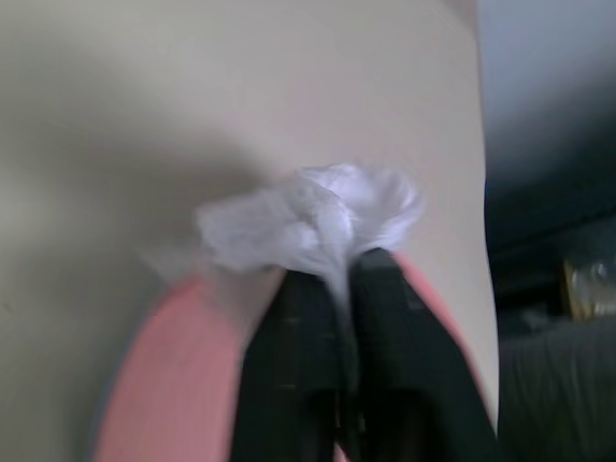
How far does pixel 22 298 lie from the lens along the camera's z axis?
0.454ft

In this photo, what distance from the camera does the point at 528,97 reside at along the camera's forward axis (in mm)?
898

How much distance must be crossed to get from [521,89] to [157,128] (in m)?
0.894

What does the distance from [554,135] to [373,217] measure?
100.5 cm

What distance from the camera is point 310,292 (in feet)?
0.232

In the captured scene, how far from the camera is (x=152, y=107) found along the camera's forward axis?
0.202 meters

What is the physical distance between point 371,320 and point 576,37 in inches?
39.86

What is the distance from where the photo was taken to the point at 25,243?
14.6cm

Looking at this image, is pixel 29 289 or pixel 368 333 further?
pixel 29 289

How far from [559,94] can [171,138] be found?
93.9 cm

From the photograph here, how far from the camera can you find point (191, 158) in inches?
8.11

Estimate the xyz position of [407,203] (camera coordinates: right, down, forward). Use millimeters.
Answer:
(27, -7, 118)

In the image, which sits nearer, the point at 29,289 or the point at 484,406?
the point at 484,406

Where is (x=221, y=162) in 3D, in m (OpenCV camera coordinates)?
(-0.044, -0.035, 0.217)

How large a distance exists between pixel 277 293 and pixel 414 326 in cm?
2.2

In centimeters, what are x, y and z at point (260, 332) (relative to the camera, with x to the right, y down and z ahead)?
(-0.7, 1.5, 6.4)

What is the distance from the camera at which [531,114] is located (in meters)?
0.915

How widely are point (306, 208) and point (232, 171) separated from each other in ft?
0.453

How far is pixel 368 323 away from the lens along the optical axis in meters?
0.065

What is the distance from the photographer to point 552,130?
93.1 centimetres
